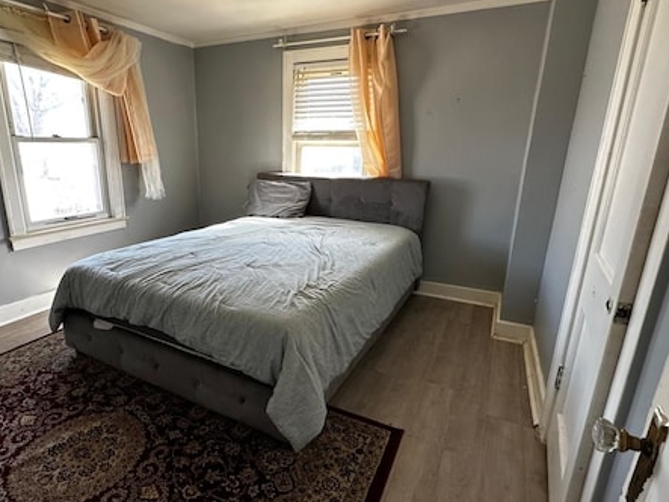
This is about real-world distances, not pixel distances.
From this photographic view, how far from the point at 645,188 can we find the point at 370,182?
2.57m

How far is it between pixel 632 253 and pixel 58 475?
6.83 feet

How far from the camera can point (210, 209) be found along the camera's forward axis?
444 cm

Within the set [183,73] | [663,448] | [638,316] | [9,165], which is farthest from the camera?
[183,73]

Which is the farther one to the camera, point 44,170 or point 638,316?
point 44,170

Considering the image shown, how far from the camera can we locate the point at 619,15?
1843mm

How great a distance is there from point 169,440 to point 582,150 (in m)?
2.48

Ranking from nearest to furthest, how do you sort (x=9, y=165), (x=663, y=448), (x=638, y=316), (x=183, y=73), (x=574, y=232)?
(x=663, y=448) → (x=638, y=316) → (x=574, y=232) → (x=9, y=165) → (x=183, y=73)

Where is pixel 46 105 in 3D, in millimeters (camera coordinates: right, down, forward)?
(-2243, -1131, 2731)

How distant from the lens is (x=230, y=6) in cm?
304

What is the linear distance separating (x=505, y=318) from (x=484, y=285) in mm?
617

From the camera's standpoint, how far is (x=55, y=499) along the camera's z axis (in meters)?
1.32

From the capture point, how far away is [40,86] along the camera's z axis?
268 cm

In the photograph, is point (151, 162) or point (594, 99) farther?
point (151, 162)

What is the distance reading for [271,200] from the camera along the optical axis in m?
3.67

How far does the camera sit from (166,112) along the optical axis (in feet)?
12.6

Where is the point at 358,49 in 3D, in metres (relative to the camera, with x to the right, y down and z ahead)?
(0.17, -1.69, 3.34)

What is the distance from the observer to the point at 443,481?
5.33 ft

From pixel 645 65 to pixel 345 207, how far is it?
246 cm

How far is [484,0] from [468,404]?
2.85 meters

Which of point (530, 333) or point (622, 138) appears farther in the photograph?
point (530, 333)

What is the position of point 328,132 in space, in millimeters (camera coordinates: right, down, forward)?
(-91, -1133, 3761)

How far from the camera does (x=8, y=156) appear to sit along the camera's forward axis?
2480 millimetres
